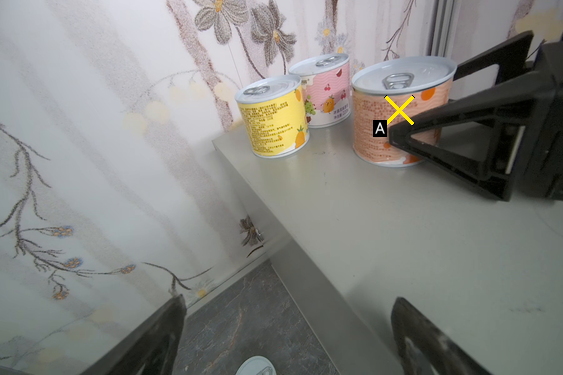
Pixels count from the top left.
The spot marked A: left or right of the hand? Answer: right
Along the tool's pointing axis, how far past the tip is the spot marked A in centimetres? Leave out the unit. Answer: 9.8
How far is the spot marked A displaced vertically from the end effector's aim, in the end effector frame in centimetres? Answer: up: 6.5
